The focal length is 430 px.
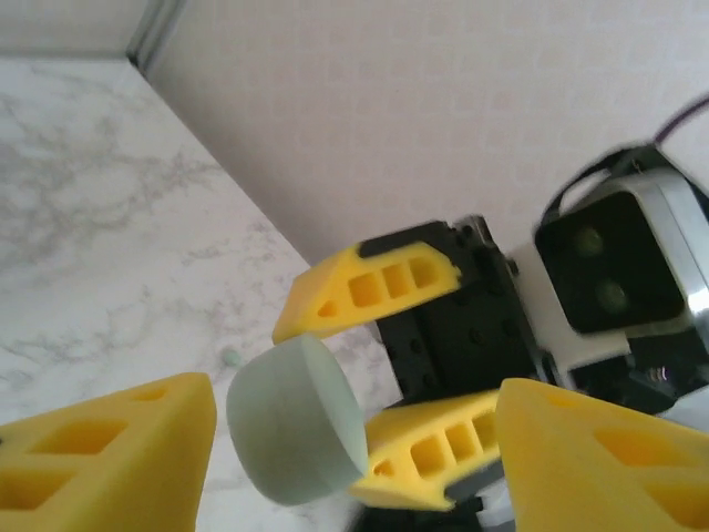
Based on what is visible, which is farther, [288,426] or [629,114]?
[629,114]

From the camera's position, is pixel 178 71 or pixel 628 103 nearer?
pixel 628 103

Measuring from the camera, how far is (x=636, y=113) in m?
0.542

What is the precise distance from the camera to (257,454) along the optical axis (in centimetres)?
9.6

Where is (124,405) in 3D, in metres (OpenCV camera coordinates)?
(-0.038, 0.023, 0.071)

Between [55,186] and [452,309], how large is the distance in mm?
498

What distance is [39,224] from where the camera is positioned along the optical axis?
0.448m

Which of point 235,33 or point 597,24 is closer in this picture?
point 597,24

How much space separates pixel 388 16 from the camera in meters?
0.599

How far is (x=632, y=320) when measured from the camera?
12.9 cm

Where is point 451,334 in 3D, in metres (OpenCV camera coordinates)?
(0.042, 0.029, 0.183)

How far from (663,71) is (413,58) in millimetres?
309

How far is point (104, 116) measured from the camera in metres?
0.598

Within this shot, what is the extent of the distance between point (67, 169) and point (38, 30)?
24.3 centimetres

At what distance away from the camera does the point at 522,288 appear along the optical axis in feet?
0.574

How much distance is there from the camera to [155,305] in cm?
48.8

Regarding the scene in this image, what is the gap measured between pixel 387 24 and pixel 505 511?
61.7cm
